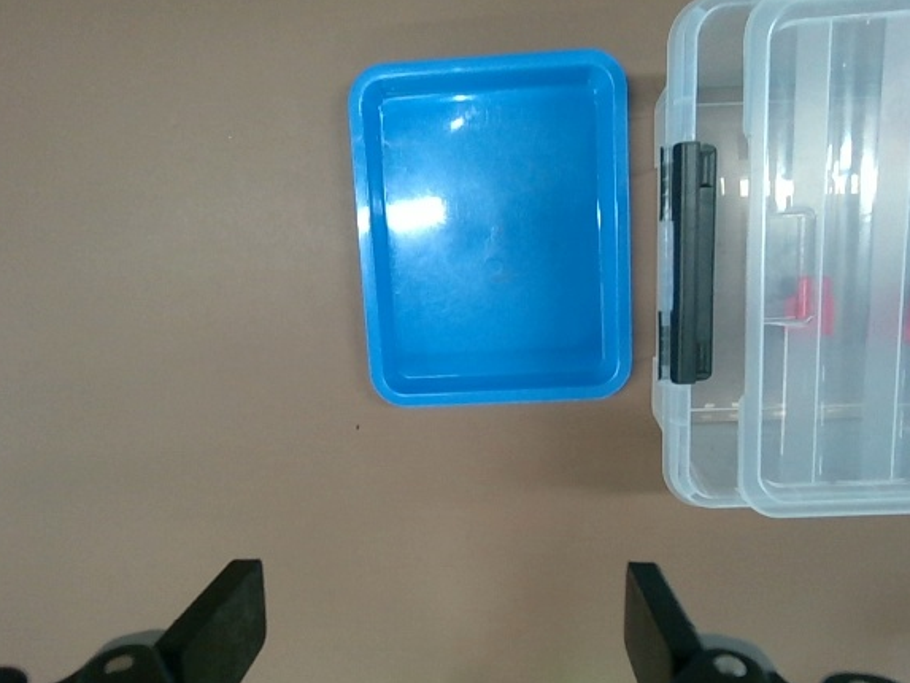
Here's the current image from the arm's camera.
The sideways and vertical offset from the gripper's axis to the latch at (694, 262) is 17 cm right and 11 cm up.
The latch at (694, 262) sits 37 cm from the gripper's fingertips.
